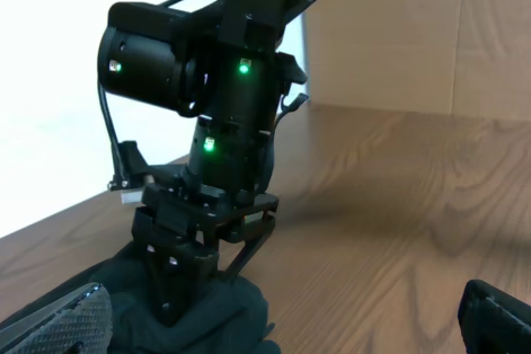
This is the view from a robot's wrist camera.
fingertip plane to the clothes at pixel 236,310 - 0.156 m
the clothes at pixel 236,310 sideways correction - left 0.036 m
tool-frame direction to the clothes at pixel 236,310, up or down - down
